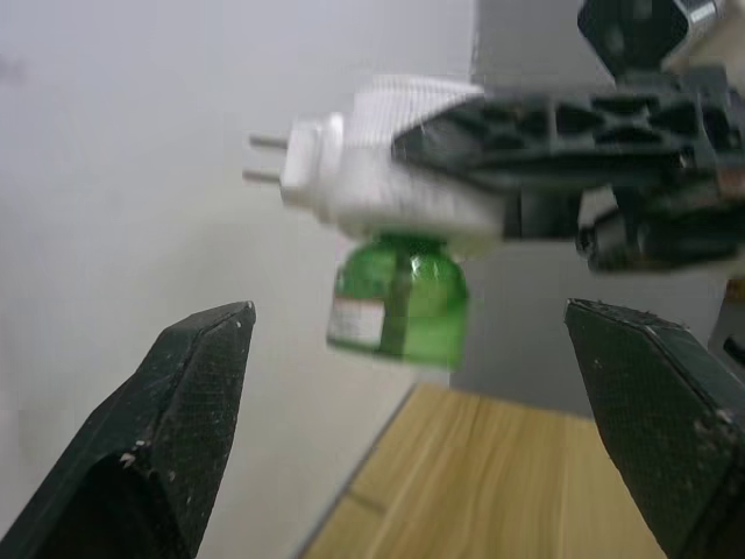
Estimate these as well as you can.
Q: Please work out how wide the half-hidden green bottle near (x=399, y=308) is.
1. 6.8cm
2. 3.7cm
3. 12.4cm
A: 2. 3.7cm
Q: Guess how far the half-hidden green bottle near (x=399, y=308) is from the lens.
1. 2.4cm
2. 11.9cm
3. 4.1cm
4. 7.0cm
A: 2. 11.9cm
